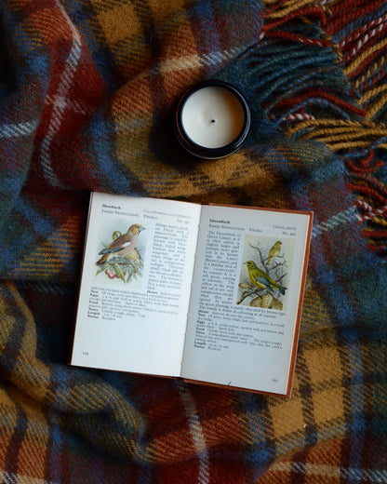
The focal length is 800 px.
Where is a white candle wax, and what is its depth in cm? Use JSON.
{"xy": [212, 116], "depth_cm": 62.4}
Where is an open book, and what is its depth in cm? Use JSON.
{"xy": [193, 291], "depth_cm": 63.7}
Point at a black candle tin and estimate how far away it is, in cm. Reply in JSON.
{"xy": [204, 149], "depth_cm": 61.4}
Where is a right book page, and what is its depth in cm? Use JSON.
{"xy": [246, 297], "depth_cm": 63.4}
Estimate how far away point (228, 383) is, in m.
0.632
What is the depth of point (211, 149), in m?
0.615
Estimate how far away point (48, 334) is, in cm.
65.5
